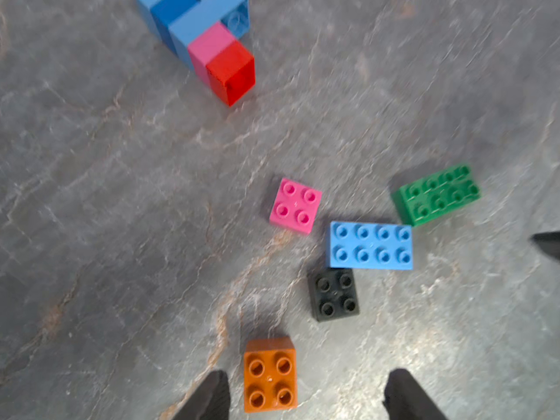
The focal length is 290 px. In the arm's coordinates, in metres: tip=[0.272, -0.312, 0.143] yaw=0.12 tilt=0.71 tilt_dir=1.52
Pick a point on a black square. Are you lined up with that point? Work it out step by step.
Black square: pixel (333, 290)
Going straight down, the gripper lands at: (280, 337)
Gap right in the image ≈ 0.038 m
Gap up in the image ≈ 0.029 m
Image right, in the arm's axes = (cos(yaw), sin(yaw)) = (cos(0.12), sin(0.12)) = (0.993, 0.120)
Image up, in the arm's axes = (-sin(yaw), cos(yaw)) = (-0.120, 0.993)
Move = gap right × image right + gap up × image up = 0.038 × (0.993, 0.120) + 0.029 × (-0.120, 0.993) = (0.034, 0.033) m
New position = tip + move = (0.272, -0.312) + (0.034, 0.033) = (0.306, -0.279) m
Length of the move = √(0.034² + 0.033²) = 0.047 m
Lined up (within 0.02 m)? 0.047 ≥ 0.02, so no
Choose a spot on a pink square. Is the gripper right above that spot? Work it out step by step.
Pink square: pixel (292, 212)
Going straight down, the gripper lands at: (280, 337)
Gap right in the image ≈ 0.008 m
Gap up in the image ≈ 0.082 m
Image right, in the arm's axes = (cos(yaw), sin(yaw)) = (cos(0.12), sin(0.12)) = (0.993, 0.120)
Image up, in the arm's axes = (-sin(yaw), cos(yaw)) = (-0.120, 0.993)
Move = gap right × image right + gap up × image up = 0.008 × (0.993, 0.120) + 0.082 × (-0.120, 0.993) = (-0.002, 0.082) m
New position = tip + move = (0.272, -0.312) + (-0.002, 0.082) = (0.270, -0.230) m
Length of the move = √((-0.002)² + 0.082²) = 0.082 m
Lined up (within 0.02 m)? 0.082 ≥ 0.02, so no
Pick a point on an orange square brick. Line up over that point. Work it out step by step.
Orange square brick: pixel (269, 361)
Going straight down, the gripper lands at: (280, 337)
Gap right in the image ≈ -0.007 m
Gap up in the image ≈ -0.011 m
Image right, in the arm's axes = (cos(yaw), sin(yaw)) = (cos(0.12), sin(0.12)) = (0.993, 0.120)
Image up, in the arm's axes = (-sin(yaw), cos(yaw)) = (-0.120, 0.993)
Move = gap right × image right + gap up × image up = -0.007 × (0.993, 0.120) + (-0.011) × (-0.120, 0.993) = (-0.006, -0.012) m
New position = tip + move = (0.272, -0.312) + (-0.006, -0.012) = (0.266, -0.324) m
Length of the move = √((-0.006)² + (-0.012)²) = 0.013 m
Already lined up (within 0.02 m)? 0.013 < 0.02, so yes
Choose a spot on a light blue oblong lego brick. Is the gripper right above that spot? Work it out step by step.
Light blue oblong lego brick: pixel (219, 5)
Going straight down, the gripper lands at: (280, 337)
Gap right in the image ≈ -0.051 m
Gap up in the image ≈ 0.227 m
Image right, in the arm's axes = (cos(yaw), sin(yaw)) = (cos(0.12), sin(0.12)) = (0.993, 0.120)
Image up, in the arm's axes = (-sin(yaw), cos(yaw)) = (-0.120, 0.993)
Move = gap right × image right + gap up × image up = -0.051 × (0.993, 0.120) + 0.227 × (-0.120, 0.993) = (-0.078, 0.219) m
New position = tip + move = (0.272, -0.312) + (-0.078, 0.219) = (0.194, -0.093) m
Length of the move = √((-0.078)² + 0.219²) = 0.232 m
Lined up (within 0.02 m)? 0.232 ≥ 0.02, so no
